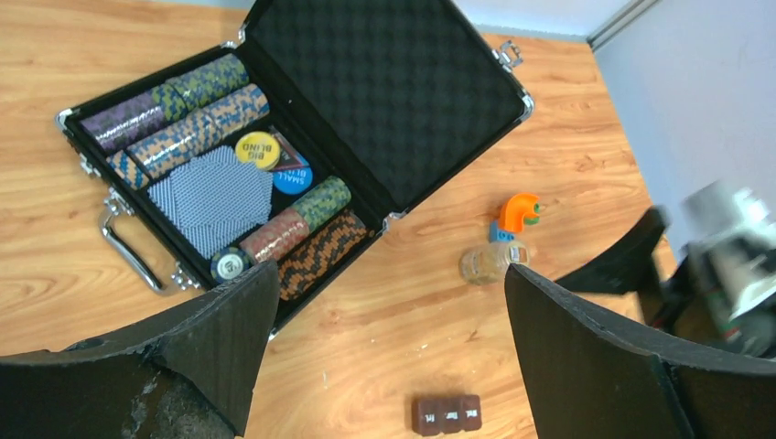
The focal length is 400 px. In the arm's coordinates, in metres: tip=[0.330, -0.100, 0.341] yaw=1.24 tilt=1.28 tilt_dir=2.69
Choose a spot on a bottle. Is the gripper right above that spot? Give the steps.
Bottle: at (486, 261)
Spot straight below the gripper: (277, 336)
Offset right in the picture ≈ 0.240 m
Offset up in the picture ≈ 0.097 m
Picture right, in the arm's axes = (cos(yaw), sin(yaw)) = (cos(1.24), sin(1.24)) = (0.325, 0.946)
Picture up, in the arm's axes = (-sin(yaw), cos(yaw)) = (-0.946, 0.325)
Move = offset right · picture right + offset up · picture up = 0.240 · (0.325, 0.946) + 0.097 · (-0.946, 0.325) = (-0.014, 0.259) m
Goal = tip + move = (0.330, -0.100) + (-0.014, 0.259) = (0.316, 0.159) m
Length of the move = √((-0.014)² + 0.259²) = 0.259 m
Lined up (within 0.02 m)? 0.259 ≥ 0.02, so no
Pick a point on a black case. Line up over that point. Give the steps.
Black case: at (394, 93)
Spot straight below the gripper: (277, 336)
Offset right in the picture ≈ 0.083 m
Offset up in the picture ≈ 0.255 m
Picture right, in the arm's axes = (cos(yaw), sin(yaw)) = (cos(1.24), sin(1.24)) = (0.325, 0.946)
Picture up, in the arm's axes = (-sin(yaw), cos(yaw)) = (-0.946, 0.325)
Move = offset right · picture right + offset up · picture up = 0.083 · (0.325, 0.946) + 0.255 · (-0.946, 0.325) = (-0.214, 0.161) m
Goal = tip + move = (0.330, -0.100) + (-0.214, 0.161) = (0.116, 0.061) m
Length of the move = √((-0.214)² + 0.161²) = 0.268 m
Lined up before the move (within 0.02 m)? 0.268 ≥ 0.02, so no
